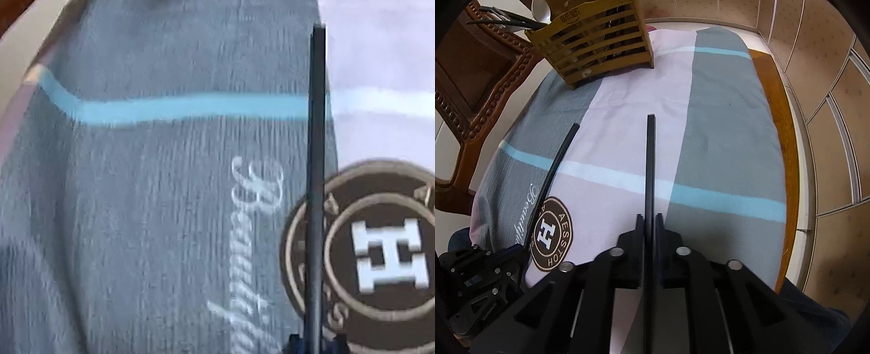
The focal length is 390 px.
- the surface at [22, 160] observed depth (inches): 5.7
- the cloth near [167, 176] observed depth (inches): 6.5
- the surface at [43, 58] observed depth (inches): 7.3
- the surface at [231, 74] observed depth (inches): 7.6
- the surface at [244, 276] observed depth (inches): 5.4
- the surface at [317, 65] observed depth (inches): 7.3
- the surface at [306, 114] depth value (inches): 6.8
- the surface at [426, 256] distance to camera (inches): 5.0
